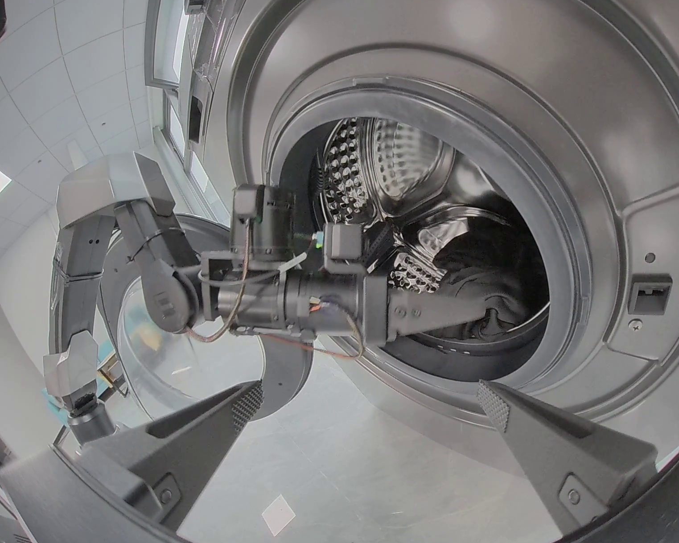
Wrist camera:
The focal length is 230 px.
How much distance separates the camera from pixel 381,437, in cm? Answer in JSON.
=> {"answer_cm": 50.2}
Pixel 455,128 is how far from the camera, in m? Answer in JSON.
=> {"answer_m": 0.081}
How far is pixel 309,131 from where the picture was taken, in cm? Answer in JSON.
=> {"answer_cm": 14.8}
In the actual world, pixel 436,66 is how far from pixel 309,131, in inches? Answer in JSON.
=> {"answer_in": 3.9}
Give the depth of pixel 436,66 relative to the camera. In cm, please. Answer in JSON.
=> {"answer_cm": 7.3}
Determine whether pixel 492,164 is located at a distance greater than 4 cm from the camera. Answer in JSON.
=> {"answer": true}
